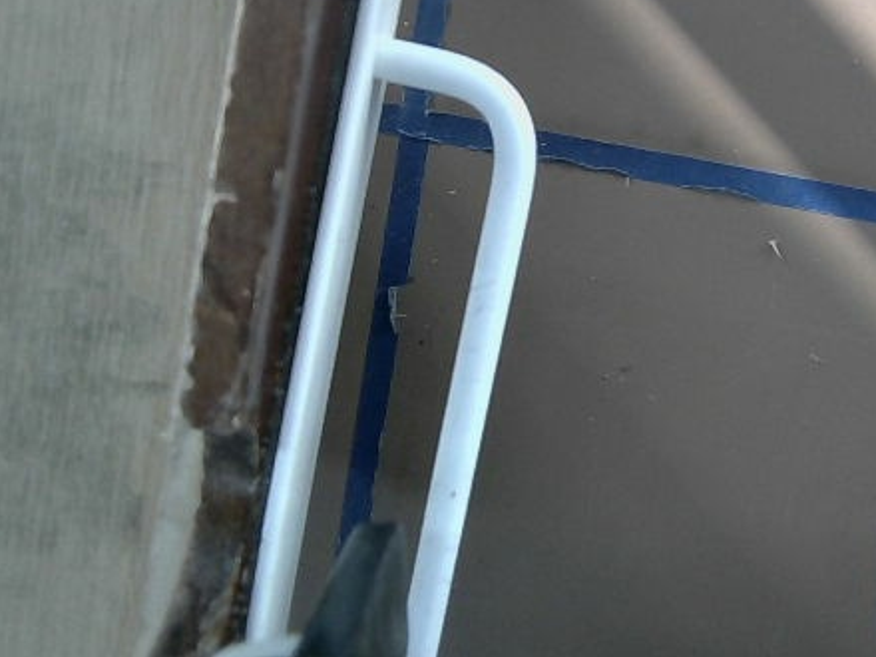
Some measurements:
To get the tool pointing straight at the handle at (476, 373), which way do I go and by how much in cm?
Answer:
2.9 cm to the left, 2.9 cm up.
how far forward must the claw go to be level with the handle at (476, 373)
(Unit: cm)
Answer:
Approximately 0.8 cm.
